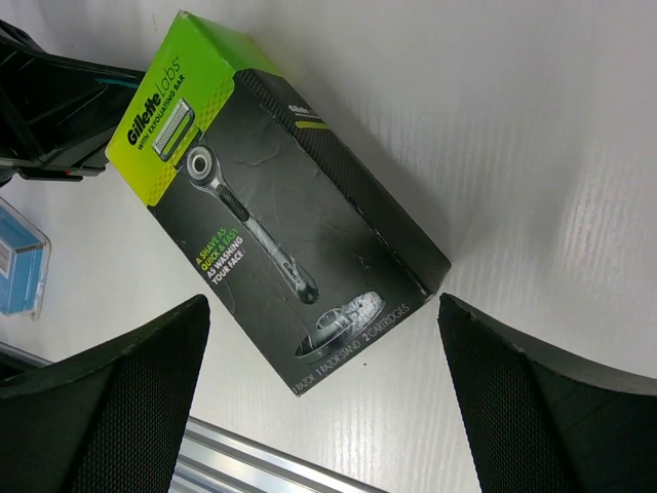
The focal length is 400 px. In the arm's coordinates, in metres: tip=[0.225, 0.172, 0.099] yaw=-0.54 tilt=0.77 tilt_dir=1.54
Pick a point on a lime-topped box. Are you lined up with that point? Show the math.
Lime-topped box: pixel (313, 257)
Where the gripper would land if lowered straight down: (358, 276)
Gap right in the image ≈ -0.023 m
Gap up in the image ≈ 0.006 m
Image right, in the arm's axes = (cos(yaw), sin(yaw)) = (cos(-0.54), sin(-0.54)) = (0.858, -0.514)
Image up, in the arm's axes = (-sin(yaw), cos(yaw)) = (0.514, 0.858)
Move = gap right × image right + gap up × image up = -0.023 × (0.858, -0.514) + 0.006 × (0.514, 0.858) = (-0.017, 0.017) m
New position = tip + move = (0.225, 0.172) + (-0.017, 0.017) = (0.208, 0.189) m
Length of the move = √((-0.017)² + 0.017²) = 0.024 m
Lined up (within 0.02 m)? 0.024 ≥ 0.02, so no
